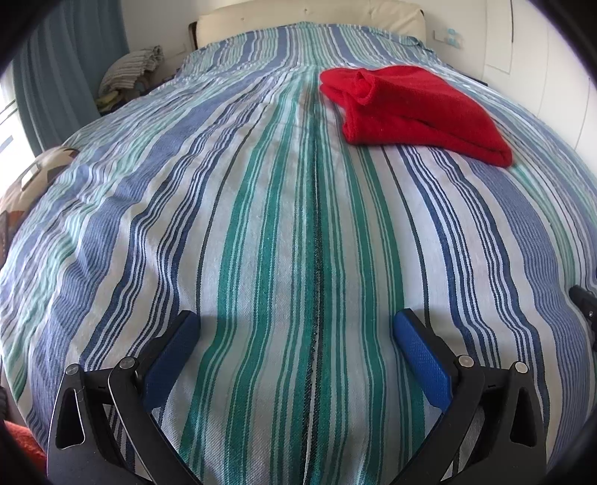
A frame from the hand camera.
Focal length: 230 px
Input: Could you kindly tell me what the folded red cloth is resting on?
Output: The striped bedspread
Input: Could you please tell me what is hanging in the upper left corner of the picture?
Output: A blue-grey curtain
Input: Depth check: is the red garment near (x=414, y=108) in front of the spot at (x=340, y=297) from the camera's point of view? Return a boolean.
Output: False
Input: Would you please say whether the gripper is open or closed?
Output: The gripper is open.
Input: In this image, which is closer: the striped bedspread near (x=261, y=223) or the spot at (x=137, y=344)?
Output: spot at (x=137, y=344)
